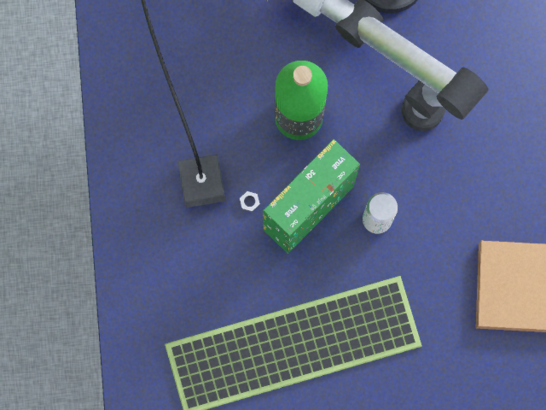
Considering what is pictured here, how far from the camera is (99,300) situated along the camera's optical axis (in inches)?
118.36

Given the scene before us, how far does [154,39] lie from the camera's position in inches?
113.48

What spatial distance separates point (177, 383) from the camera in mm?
2968

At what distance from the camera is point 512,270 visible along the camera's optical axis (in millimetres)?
2978

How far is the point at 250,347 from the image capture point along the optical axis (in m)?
2.977

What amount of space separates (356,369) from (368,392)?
0.045 m

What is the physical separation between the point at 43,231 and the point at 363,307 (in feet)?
3.988

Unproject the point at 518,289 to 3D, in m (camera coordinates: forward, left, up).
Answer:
(2.973, -0.431, -0.148)

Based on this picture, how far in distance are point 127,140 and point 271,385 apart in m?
0.512

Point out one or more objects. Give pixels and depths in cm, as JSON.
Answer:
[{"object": "nut", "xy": [254, 197], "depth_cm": 302.1}, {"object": "box", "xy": [310, 196], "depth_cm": 281.8}]

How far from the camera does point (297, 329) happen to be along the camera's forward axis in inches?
117.41

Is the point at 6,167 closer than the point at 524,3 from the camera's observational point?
No

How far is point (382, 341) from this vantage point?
2982 millimetres

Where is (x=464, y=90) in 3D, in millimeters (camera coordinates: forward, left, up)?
(2754, -312, 185)

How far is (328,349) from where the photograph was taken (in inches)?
117.30

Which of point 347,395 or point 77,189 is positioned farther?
point 77,189

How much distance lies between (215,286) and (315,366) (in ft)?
0.749
